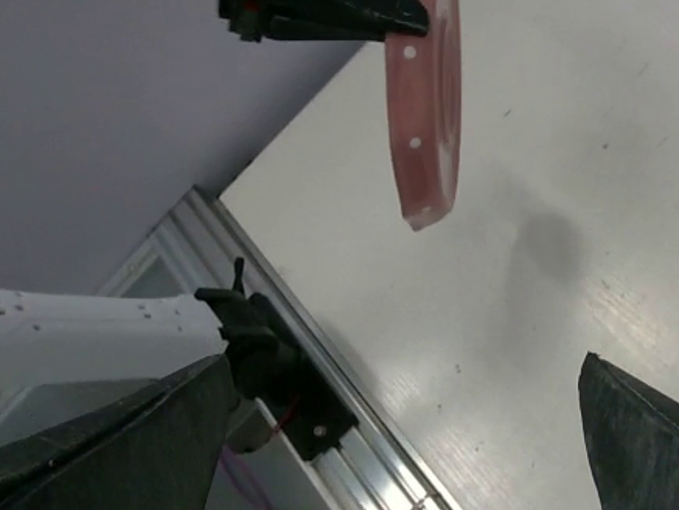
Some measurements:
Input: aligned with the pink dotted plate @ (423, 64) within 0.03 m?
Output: No.
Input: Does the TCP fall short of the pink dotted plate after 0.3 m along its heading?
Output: No.
